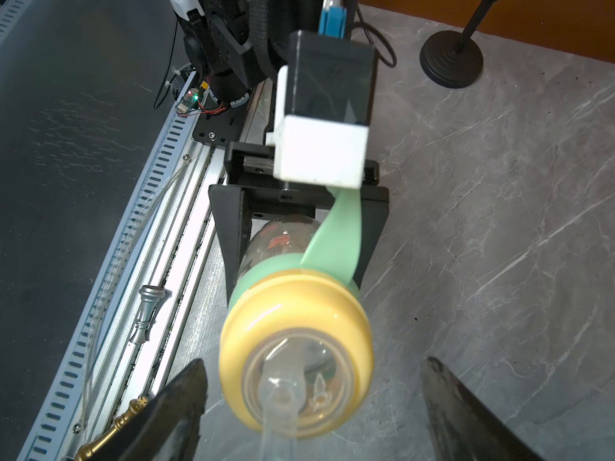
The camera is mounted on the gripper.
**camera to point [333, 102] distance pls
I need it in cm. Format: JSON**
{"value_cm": 8.4}

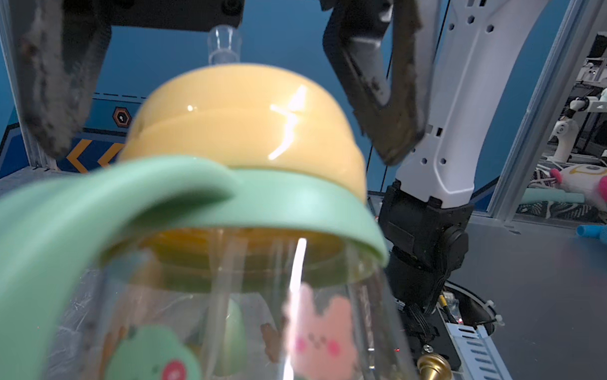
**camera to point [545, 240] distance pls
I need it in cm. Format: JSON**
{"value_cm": 69.9}

